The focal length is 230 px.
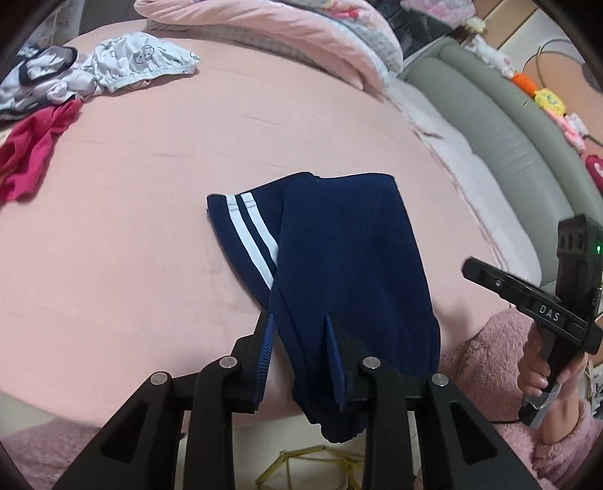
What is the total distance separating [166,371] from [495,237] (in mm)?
873

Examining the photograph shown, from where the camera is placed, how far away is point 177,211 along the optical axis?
22.1 cm

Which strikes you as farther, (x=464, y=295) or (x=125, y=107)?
(x=464, y=295)

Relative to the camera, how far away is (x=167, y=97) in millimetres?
294

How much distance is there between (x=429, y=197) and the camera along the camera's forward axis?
1.612ft

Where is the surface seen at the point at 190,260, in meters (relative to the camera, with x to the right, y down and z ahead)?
(-0.105, 0.002, 0.207)

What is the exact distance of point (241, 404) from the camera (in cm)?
6.2

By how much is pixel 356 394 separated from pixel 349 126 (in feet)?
1.819

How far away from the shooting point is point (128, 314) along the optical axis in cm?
16.0

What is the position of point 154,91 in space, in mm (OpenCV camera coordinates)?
(-270, -309, 287)

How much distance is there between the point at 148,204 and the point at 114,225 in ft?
0.147

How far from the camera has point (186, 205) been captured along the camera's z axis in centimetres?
22.9

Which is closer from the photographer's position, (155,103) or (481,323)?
(155,103)

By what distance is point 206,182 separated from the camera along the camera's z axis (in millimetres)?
252

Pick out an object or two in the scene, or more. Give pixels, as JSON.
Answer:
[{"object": "navy pants", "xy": [339, 241]}]

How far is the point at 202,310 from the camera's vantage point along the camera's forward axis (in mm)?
194

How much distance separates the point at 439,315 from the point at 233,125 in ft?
1.477

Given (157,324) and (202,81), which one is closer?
(157,324)
